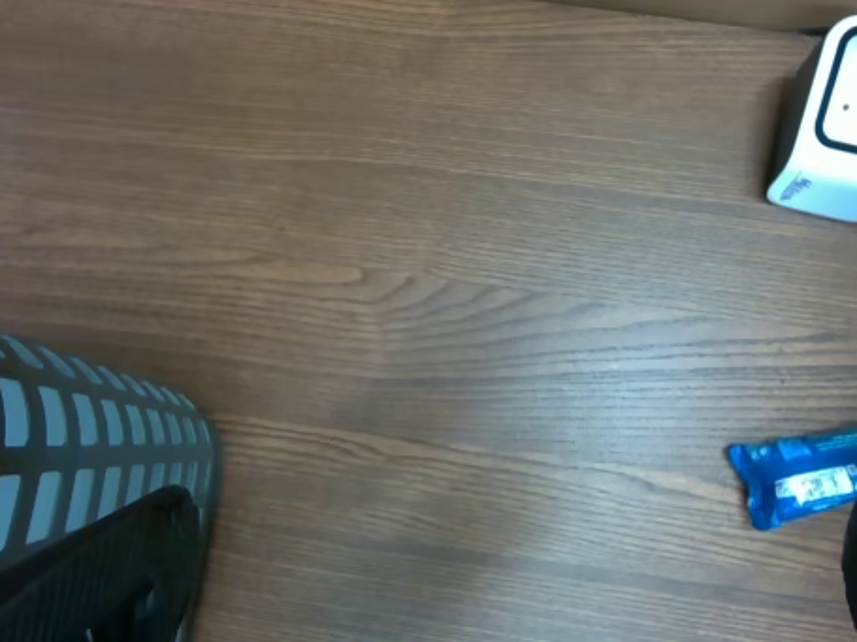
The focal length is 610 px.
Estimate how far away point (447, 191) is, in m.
0.49
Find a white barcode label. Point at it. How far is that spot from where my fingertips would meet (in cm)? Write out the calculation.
Where the fingertips would meet: pixel (508, 523), depth: about 9.5 cm
White barcode label: pixel (818, 484), depth: about 42.1 cm
Forward = object depth - fingertip depth = 42.1 - 9.5 = 32.6 cm
Right of the fingertips: about 21.1 cm
Down from the fingertips: about 8.9 cm
Straight-line distance = sqrt(forward^2 + right^2 + down^2) = sqrt(32.6^2 + 21.1^2 + 8.9^2) = 39.8 cm
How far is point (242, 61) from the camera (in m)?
0.51
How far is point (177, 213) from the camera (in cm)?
48.3
